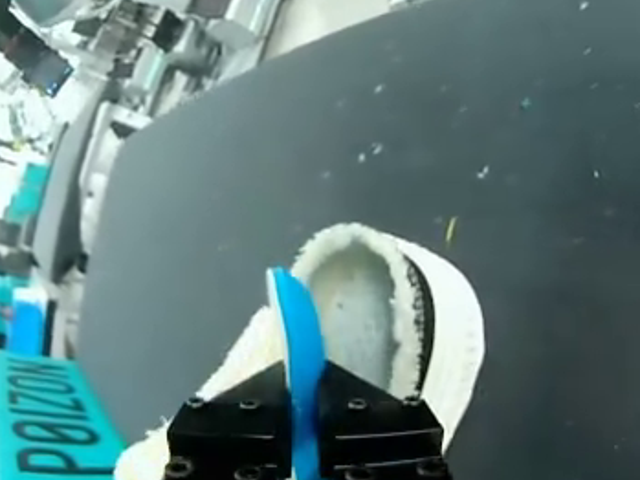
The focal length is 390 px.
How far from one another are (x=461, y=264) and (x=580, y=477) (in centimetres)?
10.1

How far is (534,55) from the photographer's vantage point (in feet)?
0.471

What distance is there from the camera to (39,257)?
53.18 inches

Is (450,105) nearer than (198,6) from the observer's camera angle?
Yes

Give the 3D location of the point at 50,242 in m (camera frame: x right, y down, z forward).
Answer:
(-0.927, 0.014, 1.103)

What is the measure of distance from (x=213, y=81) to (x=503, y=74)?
6.836 ft

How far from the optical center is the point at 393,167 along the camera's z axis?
0.189m

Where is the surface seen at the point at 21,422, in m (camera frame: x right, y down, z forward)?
(-0.314, 0.197, 0.285)

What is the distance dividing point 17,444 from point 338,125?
1.311ft

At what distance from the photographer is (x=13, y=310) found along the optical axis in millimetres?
1045

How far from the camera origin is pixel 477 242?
151 millimetres

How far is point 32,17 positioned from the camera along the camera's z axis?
296mm

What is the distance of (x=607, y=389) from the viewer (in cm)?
10.0

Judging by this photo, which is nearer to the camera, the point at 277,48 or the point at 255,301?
the point at 255,301

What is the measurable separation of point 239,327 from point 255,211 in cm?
7.8

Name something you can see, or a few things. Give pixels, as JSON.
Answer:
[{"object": "blue insole", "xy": [292, 330]}]

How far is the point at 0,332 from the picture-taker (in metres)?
1.316

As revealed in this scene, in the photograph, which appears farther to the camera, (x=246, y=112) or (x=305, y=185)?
(x=246, y=112)
